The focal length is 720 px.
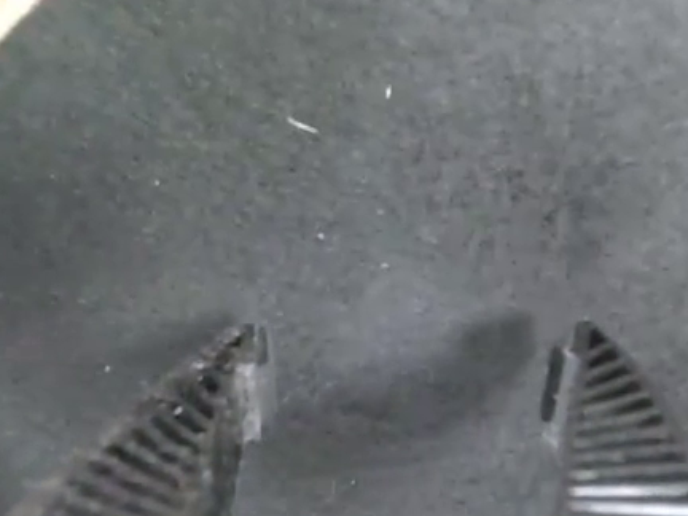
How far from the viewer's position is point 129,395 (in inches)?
5.57

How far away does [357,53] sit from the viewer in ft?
0.355

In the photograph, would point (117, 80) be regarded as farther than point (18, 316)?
No

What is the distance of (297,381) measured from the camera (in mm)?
140

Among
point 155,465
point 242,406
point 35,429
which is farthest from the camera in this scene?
point 35,429

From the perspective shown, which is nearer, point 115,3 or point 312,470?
point 115,3

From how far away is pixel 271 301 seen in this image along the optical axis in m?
0.131

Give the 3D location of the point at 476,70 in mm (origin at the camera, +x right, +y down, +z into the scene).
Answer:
(20, -28, 110)

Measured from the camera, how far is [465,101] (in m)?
0.112

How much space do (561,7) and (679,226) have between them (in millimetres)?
44

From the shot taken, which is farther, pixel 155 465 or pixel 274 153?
pixel 274 153

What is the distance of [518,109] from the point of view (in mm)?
113

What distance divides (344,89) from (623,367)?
59 mm

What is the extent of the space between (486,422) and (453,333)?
24 millimetres

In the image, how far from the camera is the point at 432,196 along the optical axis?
120 millimetres

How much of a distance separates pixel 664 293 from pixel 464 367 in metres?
0.038

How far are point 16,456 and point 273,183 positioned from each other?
0.271 ft

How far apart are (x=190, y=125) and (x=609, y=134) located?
6.6 centimetres

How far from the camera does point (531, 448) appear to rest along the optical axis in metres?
0.149

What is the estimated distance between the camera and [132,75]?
0.110 m

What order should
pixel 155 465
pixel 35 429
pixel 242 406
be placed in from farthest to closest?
pixel 35 429, pixel 242 406, pixel 155 465

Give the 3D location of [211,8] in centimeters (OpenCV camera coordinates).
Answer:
(-1.9, -3.6, 10.5)

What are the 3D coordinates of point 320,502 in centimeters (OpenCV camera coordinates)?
(-0.5, 5.3, 15.7)
